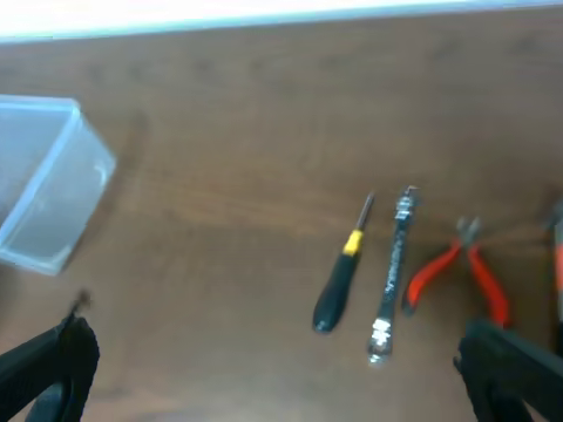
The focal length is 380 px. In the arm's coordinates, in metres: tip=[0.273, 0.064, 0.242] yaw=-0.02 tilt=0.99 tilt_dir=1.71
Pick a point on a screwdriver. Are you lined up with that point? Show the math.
Screwdriver: at (339, 287)
Going straight down, the gripper lands at: (350, 410)
Gap right in the picture ≈ 0.001 m
Gap up in the picture ≈ 0.097 m
Picture right, in the arm's axes = (cos(yaw), sin(yaw)) = (cos(-0.02), sin(-0.02)) = (1.000, -0.020)
Picture up, in the arm's axes = (-sin(yaw), cos(yaw)) = (0.020, 1.000)
Move = gap right × picture right + gap up × picture up = 0.001 × (1.000, -0.020) + 0.097 × (0.020, 1.000) = (0.003, 0.097) m
Goal = tip + move = (0.273, 0.064) + (0.003, 0.097) = (0.276, 0.161) m
Length of the move = √(0.003² + 0.097²) = 0.097 m
Lined up (within 0.02 m)? 0.097 ≥ 0.02, so no
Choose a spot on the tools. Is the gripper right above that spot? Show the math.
Tools: at (393, 272)
Going straight down, the gripper lands at: (350, 410)
Gap right in the picture ≈ 0.050 m
Gap up in the picture ≈ 0.112 m
Picture right, in the arm's axes = (cos(yaw), sin(yaw)) = (cos(-0.02), sin(-0.02)) = (1.000, -0.020)
Picture up, in the arm's axes = (-sin(yaw), cos(yaw)) = (0.020, 1.000)
Move = gap right × picture right + gap up × picture up = 0.050 × (1.000, -0.020) + 0.112 × (0.020, 1.000) = (0.052, 0.111) m
Goal = tip + move = (0.273, 0.064) + (0.052, 0.111) = (0.325, 0.175) m
Length of the move = √(0.052² + 0.111²) = 0.123 m
Lined up (within 0.02 m)? 0.123 ≥ 0.02, so no
